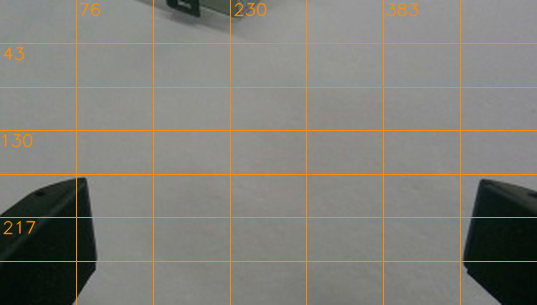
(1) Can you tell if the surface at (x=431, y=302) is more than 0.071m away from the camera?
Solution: Yes
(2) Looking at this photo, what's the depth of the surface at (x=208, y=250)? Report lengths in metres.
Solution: Around 0.165m.
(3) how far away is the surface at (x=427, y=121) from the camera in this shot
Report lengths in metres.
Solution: Around 0.193m.
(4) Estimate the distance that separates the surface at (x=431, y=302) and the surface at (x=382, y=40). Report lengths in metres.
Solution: The distance is about 0.146m.
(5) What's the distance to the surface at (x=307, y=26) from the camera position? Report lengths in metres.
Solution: The surface at (x=307, y=26) sits about 0.239m away.
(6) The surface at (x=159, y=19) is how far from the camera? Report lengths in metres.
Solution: I'd estimate 0.261m.
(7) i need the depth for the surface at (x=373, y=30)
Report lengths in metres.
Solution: 0.232m from the camera.
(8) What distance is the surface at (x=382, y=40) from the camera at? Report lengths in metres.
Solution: Maybe 0.226m.
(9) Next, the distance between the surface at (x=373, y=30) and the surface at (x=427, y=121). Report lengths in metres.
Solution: Around 0.071m.
